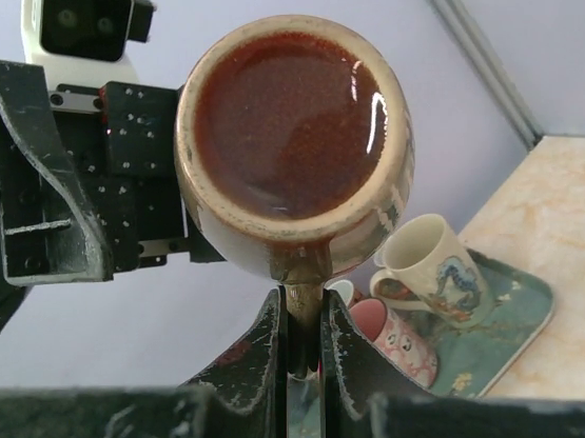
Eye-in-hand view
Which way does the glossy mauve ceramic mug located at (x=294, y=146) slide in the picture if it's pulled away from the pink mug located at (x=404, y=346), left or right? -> left
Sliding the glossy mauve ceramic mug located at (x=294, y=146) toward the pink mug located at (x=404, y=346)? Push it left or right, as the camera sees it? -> right
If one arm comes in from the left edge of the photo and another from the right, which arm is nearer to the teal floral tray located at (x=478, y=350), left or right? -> right
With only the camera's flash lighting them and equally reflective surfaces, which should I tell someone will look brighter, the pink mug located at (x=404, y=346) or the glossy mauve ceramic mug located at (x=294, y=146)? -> the glossy mauve ceramic mug
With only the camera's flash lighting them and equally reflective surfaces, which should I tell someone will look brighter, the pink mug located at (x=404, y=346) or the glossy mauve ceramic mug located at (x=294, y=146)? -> the glossy mauve ceramic mug
